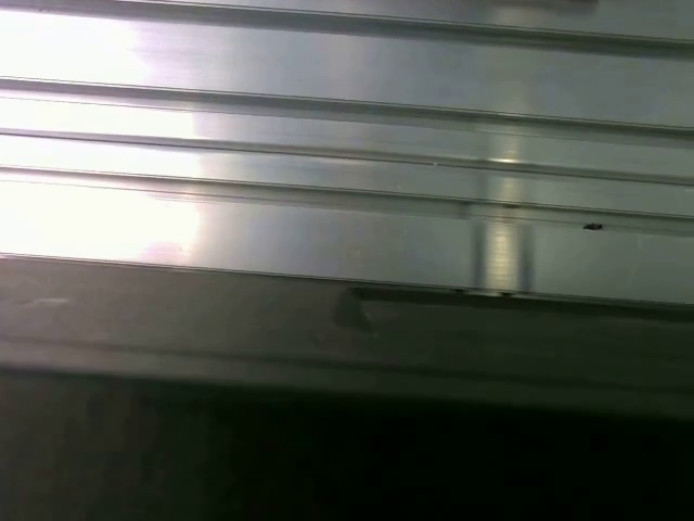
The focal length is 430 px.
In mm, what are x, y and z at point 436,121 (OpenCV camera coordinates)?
(42, -66, 197)

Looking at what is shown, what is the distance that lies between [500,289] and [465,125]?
7.8cm

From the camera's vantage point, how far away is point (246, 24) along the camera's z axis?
19.2cm

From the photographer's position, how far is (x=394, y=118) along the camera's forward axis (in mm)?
196

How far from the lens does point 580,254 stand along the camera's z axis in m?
0.204

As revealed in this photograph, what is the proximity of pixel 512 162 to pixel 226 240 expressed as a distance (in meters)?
0.138

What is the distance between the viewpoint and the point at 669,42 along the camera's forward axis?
191 millimetres

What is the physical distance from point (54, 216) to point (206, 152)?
8.0 centimetres

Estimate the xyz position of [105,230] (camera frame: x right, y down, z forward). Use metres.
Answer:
(-0.114, -0.016, 0.204)

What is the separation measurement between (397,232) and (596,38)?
0.125 m

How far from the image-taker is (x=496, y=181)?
0.651ft

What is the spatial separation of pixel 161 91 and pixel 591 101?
0.196 meters

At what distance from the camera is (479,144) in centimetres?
19.6

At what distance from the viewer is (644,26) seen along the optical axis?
19.0 cm

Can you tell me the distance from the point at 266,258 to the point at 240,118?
0.066 m

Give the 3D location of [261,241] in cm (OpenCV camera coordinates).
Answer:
(-3.9, -1.1, 20.6)

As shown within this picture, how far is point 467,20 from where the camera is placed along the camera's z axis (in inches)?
7.50

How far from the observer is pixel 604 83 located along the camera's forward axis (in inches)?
7.60
